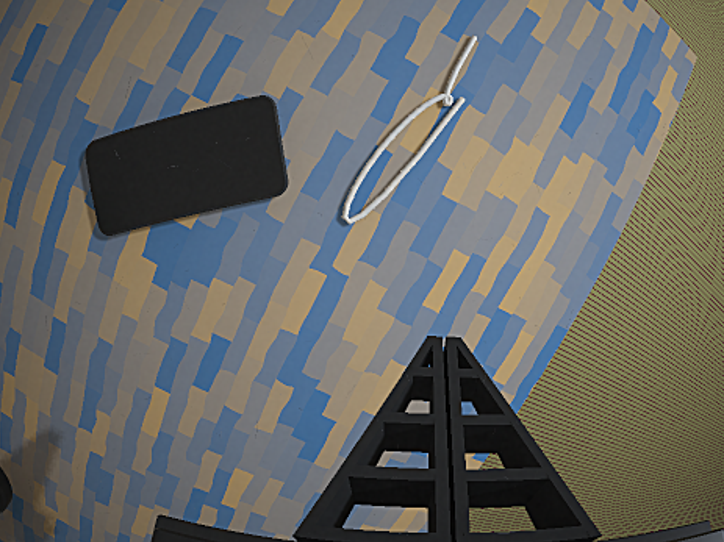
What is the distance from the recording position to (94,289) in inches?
12.24

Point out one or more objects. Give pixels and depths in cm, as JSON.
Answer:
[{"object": "phone", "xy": [186, 164], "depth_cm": 29.2}]

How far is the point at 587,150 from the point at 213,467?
440 millimetres

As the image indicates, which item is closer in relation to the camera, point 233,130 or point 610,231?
point 233,130

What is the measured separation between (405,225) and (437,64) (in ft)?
0.420

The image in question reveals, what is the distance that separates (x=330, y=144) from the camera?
309mm

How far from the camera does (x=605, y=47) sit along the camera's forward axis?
309 mm

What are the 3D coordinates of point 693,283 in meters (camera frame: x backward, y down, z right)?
(-1.216, 0.036, 1.165)

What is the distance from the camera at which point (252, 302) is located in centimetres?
32.9

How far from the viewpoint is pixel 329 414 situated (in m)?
0.358

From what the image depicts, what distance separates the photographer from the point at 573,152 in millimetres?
329

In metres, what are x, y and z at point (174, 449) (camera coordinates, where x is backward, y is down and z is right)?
(-0.350, 0.160, -0.175)

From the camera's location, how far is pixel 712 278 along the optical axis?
1225 mm

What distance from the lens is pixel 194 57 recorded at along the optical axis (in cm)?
28.2

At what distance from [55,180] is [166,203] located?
0.356ft

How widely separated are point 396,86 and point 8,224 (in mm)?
344
